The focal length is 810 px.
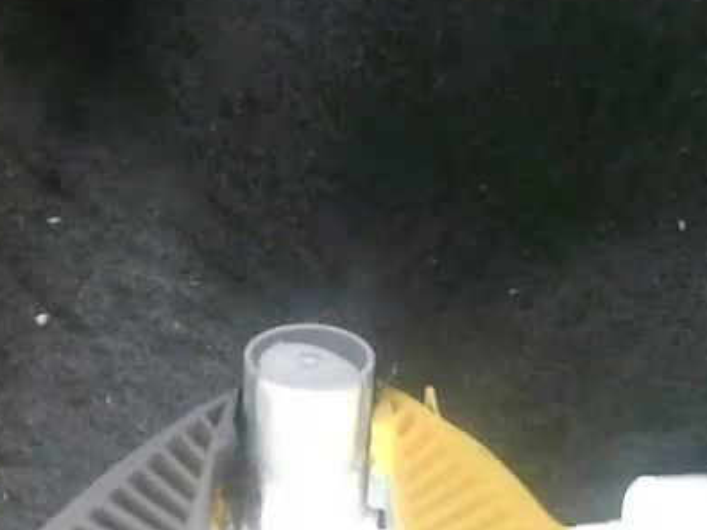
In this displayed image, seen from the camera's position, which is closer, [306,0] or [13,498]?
[306,0]

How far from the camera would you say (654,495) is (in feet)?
0.592

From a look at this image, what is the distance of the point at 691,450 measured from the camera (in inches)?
7.04

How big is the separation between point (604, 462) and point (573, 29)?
97 millimetres

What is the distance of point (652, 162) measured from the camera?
140 mm

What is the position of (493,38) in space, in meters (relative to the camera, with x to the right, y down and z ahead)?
(0.021, -0.034, 0.126)

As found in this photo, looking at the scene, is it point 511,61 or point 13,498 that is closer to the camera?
point 511,61

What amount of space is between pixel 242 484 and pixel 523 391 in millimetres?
67

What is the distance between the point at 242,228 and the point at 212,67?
0.091ft

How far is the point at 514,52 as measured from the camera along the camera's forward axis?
12.8 centimetres

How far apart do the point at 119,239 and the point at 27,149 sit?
0.020 metres

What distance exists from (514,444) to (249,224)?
0.077 meters

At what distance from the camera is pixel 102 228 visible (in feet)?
0.452

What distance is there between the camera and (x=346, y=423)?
118 millimetres

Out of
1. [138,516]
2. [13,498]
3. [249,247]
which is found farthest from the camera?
[13,498]

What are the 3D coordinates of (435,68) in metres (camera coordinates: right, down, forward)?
(0.013, -0.030, 0.128)

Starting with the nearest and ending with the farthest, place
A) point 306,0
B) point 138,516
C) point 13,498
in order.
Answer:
point 138,516 < point 306,0 < point 13,498

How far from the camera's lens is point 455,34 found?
126mm

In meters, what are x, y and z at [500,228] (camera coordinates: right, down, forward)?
(0.026, -0.006, 0.144)

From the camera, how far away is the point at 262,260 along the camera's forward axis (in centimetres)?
14.3

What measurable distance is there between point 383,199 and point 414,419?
3.8 cm

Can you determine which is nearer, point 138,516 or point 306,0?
point 138,516

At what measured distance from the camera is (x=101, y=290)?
14.4 centimetres
